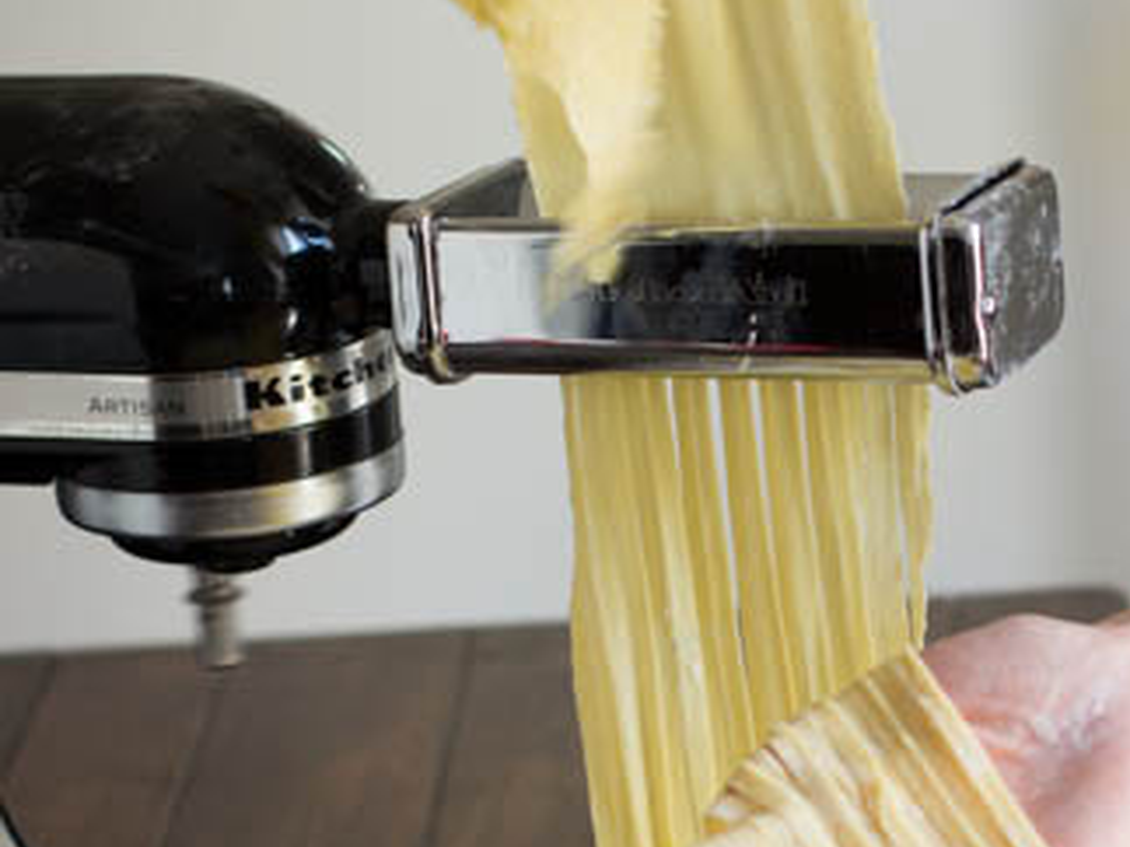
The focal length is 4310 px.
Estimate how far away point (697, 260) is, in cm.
138.0
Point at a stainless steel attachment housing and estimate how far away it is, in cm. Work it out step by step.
Pixel: (732, 288)
Opposite edges: (397, 295), (1061, 281)
Apparent size = sqrt((1061 - 397)^2 + (295 - 281)^2) = 664 px
True size: about 21.3 cm
Distance from the camera = focal length * true size / apparent size = 4310 * 21.3 / 664 = 138.3 cm
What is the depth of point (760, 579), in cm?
147.9
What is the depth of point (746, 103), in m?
1.411
